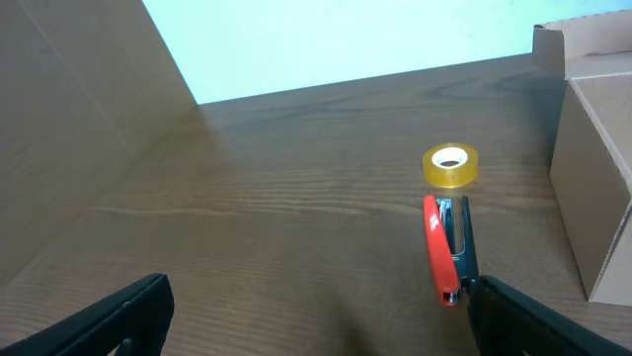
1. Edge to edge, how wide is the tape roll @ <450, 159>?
53 millimeters.
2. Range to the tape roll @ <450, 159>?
342 millimeters.
